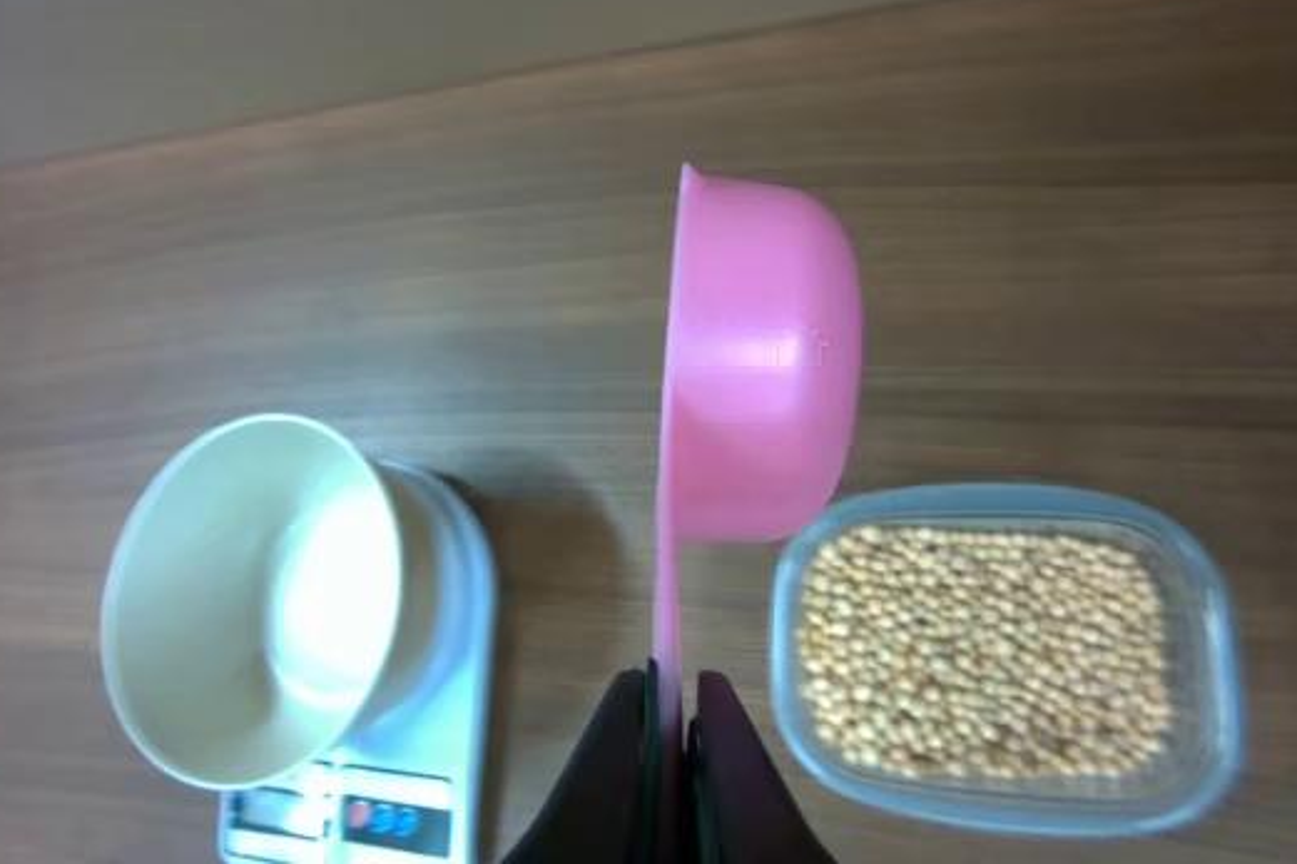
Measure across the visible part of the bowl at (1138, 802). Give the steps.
Actual span ≈ 16.0 cm
Opposite edges: (770, 659), (1236, 659)
Apparent span = 1236 - 770 = 466 px
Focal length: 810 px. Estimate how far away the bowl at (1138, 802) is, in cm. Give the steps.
Distance from the camera = focal length × actual span / apparent span = 810 × 16.0 / 466 = 27.8 cm
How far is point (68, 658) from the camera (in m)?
0.520
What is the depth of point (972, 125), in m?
0.424
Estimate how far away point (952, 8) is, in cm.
44.5
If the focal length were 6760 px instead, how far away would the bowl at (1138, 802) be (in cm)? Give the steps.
Distance from the camera = focal length × actual span / apparent span = 6760 × 16.0 / 466 = 232.1 cm
